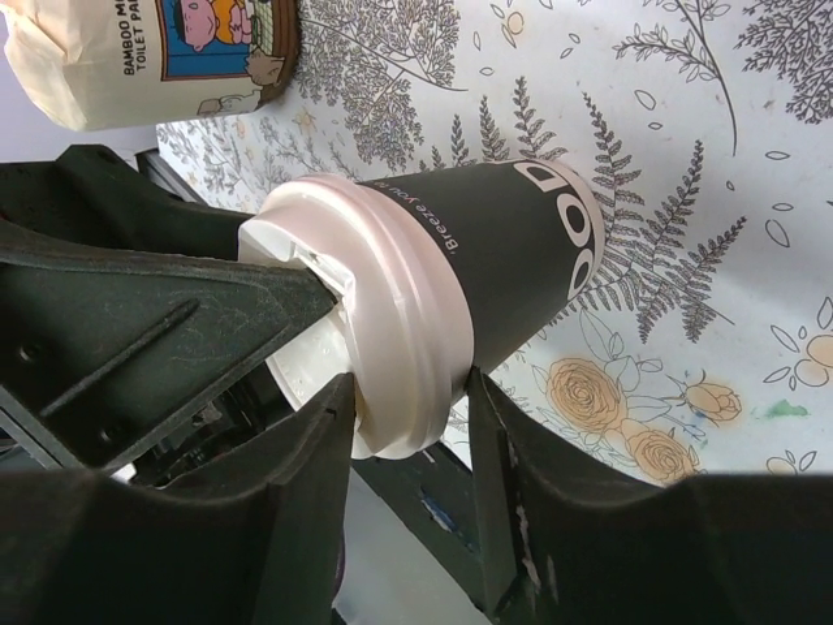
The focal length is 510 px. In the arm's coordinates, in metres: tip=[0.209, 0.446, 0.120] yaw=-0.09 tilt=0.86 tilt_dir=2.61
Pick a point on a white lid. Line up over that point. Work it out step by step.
White lid: pixel (397, 331)
Going straight down, the gripper lands at: (412, 384)
Offset right in the image ≈ 0.002 m
Offset up in the image ≈ 0.021 m
Image right, in the arm's axes = (cos(yaw), sin(yaw)) = (cos(-0.09), sin(-0.09)) = (0.996, -0.090)
Image up, in the arm's axes = (-sin(yaw), cos(yaw)) = (0.090, 0.996)
Move = offset right × image right + offset up × image up = 0.002 × (0.996, -0.090) + 0.021 × (0.090, 0.996) = (0.004, 0.021) m
New position = tip + move = (0.209, 0.446) + (0.004, 0.021) = (0.213, 0.467) m
Length of the move = √(0.004² + 0.021²) = 0.021 m
Already lined up (within 0.02 m)? 0.021 ≥ 0.02, so no
